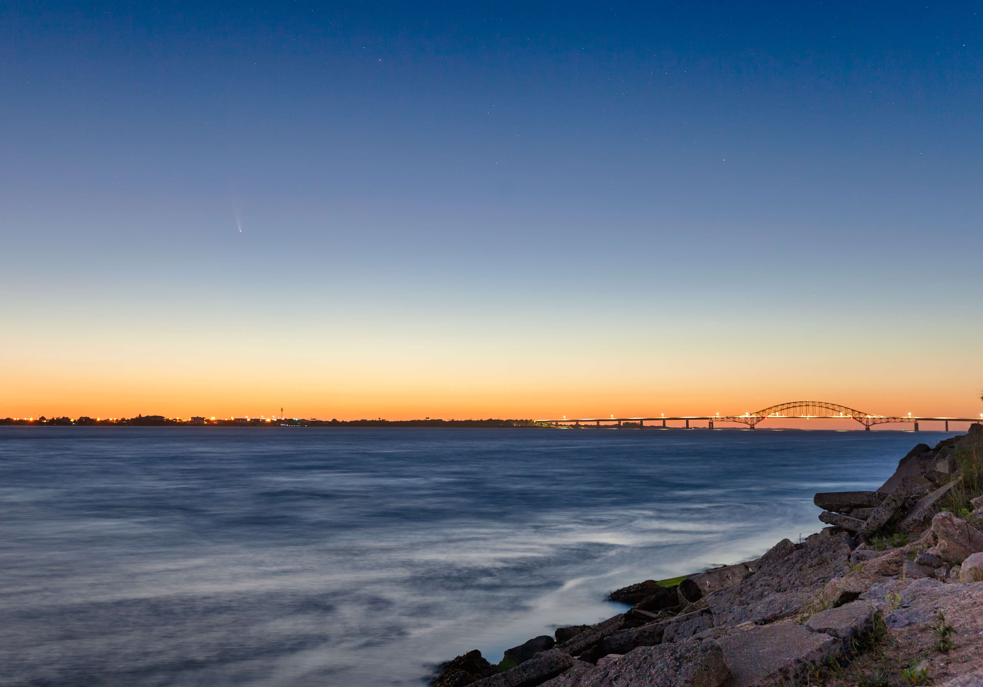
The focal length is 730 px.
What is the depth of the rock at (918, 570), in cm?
819.5
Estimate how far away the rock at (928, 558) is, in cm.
825.8
